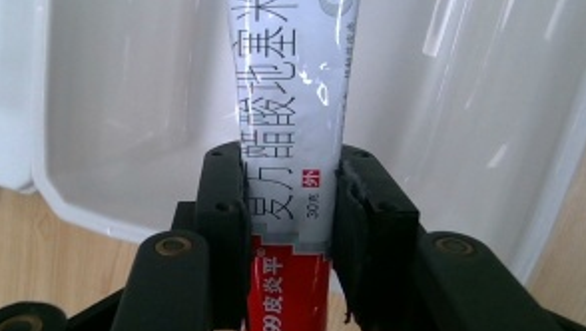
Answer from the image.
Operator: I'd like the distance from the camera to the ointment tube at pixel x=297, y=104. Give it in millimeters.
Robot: Approx. 91 millimeters
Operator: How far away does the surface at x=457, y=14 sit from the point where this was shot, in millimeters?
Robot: Approx. 244 millimeters
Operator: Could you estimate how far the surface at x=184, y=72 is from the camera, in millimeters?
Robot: Approx. 270 millimeters
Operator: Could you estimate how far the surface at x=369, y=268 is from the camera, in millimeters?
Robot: Approx. 84 millimeters
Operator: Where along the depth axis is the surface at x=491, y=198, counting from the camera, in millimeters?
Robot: Approx. 263 millimeters
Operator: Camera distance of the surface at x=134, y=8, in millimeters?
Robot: Approx. 250 millimeters
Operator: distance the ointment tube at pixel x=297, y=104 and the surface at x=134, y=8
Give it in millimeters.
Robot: Approx. 203 millimeters
